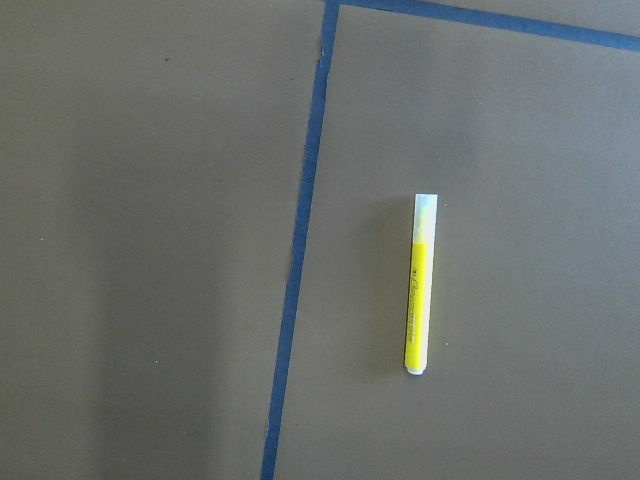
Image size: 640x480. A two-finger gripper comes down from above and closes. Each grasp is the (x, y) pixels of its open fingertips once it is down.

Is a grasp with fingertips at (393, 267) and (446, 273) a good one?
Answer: Yes

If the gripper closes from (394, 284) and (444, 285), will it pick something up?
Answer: Yes

